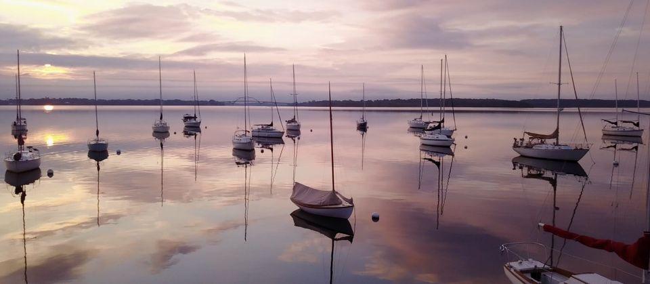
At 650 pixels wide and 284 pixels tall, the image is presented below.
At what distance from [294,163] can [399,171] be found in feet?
33.3

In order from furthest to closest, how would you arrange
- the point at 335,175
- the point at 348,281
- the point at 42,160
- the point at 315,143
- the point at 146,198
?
the point at 315,143, the point at 42,160, the point at 335,175, the point at 146,198, the point at 348,281

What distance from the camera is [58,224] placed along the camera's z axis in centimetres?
1970

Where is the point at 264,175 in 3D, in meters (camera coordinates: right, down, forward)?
(-4.77, 2.61, 33.19)

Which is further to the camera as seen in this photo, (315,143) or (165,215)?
(315,143)

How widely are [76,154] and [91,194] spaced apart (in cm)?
2230

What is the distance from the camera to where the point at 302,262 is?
15523 mm

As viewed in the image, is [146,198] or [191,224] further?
[146,198]

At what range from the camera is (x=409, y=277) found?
14047mm

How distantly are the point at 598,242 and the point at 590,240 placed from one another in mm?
243

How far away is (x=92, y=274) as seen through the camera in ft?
46.1

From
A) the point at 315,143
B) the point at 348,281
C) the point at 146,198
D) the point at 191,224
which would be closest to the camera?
the point at 348,281

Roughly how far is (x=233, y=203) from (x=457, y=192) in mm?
13959

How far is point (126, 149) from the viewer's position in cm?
4966

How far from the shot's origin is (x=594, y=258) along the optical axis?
51.0 ft

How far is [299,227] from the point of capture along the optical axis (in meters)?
19.7

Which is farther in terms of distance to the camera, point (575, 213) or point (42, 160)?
point (42, 160)

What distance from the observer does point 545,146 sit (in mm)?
40844

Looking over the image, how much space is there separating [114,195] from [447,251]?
19.7 m

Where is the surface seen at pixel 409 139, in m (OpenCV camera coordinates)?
(13.16, -0.32, 65.88)

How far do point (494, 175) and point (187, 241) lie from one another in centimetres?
2489

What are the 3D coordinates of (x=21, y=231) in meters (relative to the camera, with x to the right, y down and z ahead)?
(-13.46, 3.96, 18.70)

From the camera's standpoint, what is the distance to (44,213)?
70.9 feet
